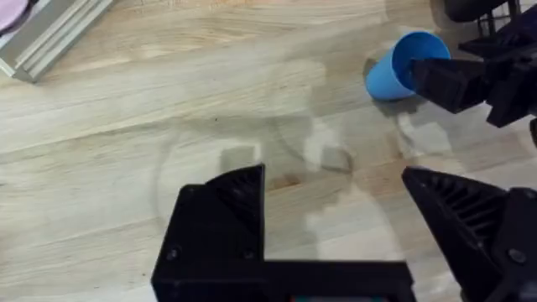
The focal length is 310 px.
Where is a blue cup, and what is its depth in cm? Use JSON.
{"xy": [388, 80], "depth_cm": 38.3}
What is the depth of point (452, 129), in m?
0.48
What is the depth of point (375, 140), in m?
0.47
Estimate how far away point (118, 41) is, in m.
0.45
